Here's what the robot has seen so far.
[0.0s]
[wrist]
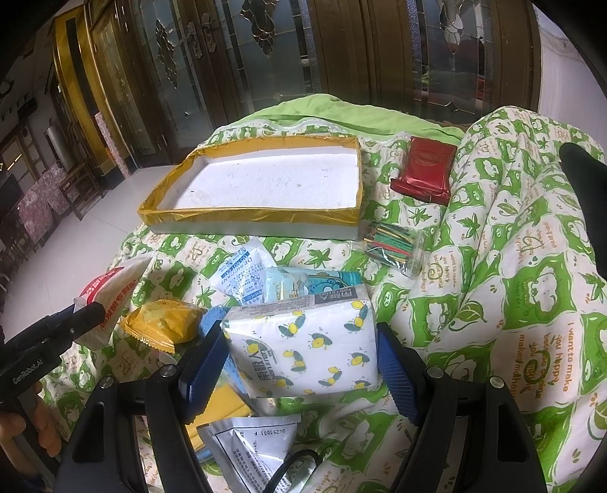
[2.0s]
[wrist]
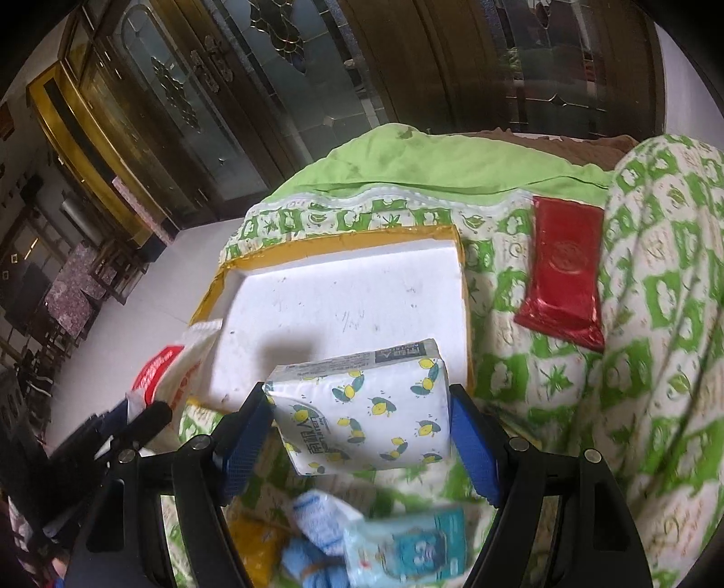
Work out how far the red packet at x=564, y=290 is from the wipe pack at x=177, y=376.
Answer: About 0.309 meters
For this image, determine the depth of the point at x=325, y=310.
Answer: About 0.283 meters
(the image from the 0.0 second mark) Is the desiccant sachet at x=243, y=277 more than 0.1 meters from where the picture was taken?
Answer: Yes
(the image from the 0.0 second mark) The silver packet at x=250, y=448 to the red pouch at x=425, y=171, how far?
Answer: About 0.343 meters
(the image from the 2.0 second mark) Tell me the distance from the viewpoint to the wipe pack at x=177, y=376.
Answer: About 0.171 meters
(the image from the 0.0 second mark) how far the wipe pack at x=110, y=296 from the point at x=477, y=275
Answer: About 0.311 meters
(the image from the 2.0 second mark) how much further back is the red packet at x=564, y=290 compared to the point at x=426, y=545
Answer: About 0.058 meters
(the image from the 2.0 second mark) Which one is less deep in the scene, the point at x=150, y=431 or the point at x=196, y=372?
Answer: The point at x=150, y=431
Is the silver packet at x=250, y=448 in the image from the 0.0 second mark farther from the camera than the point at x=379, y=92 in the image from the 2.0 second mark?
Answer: No
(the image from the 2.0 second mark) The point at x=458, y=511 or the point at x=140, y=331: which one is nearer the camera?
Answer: The point at x=458, y=511
